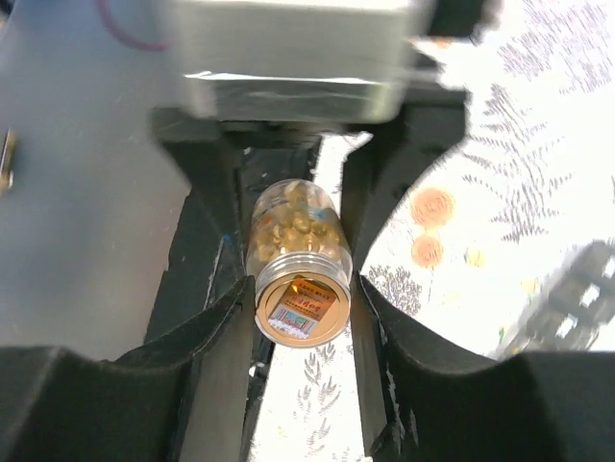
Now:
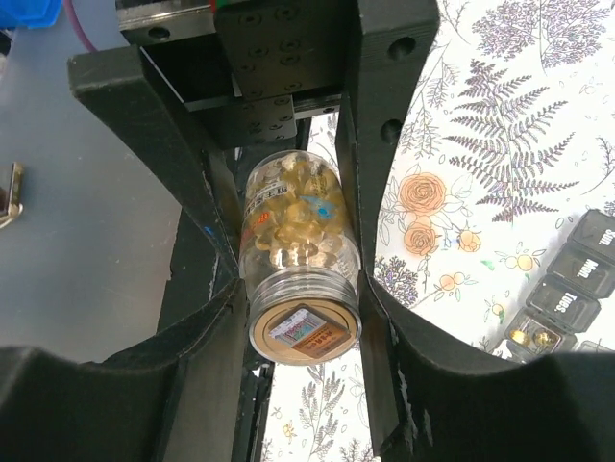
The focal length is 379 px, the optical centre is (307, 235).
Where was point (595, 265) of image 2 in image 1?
[596, 295]
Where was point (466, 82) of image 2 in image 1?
[486, 104]
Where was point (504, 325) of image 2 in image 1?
[504, 344]
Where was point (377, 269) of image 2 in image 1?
[382, 278]
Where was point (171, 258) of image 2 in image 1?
[171, 247]
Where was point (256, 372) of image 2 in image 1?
[251, 371]
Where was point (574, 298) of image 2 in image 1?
[573, 325]
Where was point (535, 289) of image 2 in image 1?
[536, 312]
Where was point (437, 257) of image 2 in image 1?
[443, 270]
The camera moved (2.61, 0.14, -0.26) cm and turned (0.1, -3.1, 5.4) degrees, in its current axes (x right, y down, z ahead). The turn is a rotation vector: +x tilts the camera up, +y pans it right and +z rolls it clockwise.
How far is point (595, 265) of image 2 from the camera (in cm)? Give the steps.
In image 1: (596, 295)
Lens distortion: small
With the camera's turn undone = (596, 295) rotated by (-0.1, 3.1, -5.4) degrees = (635, 269)
Parallax in x = 635 − 595 = 40 px
Pixels from centre = 635 − 307 = 328 px
Depth = (focal length × move right − pixels from centre × move ahead) ÷ parallax = (379 × 2.61 − 328 × (-0.26)) ÷ 40 = (989.19 − (-85.28)) ÷ 40 = 1074.47 ÷ 40 = 26.9 cm
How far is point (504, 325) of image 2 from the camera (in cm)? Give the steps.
In image 1: (504, 344)
Lens distortion: small
With the camera's turn undone = (504, 344) rotated by (-0.1, 3.1, -5.4) degrees = (541, 328)
Parallax in x = 541 − 504 = 37 px
Pixels from centre = 541 − 307 = 234 px
Depth = (focal length × move right − pixels from centre × move ahead) ÷ parallax = (379 × 2.61 − 234 × (-0.26)) ÷ 37 = (989.19 − (-60.84)) ÷ 37 = 1050.03 ÷ 37 = 28.4 cm
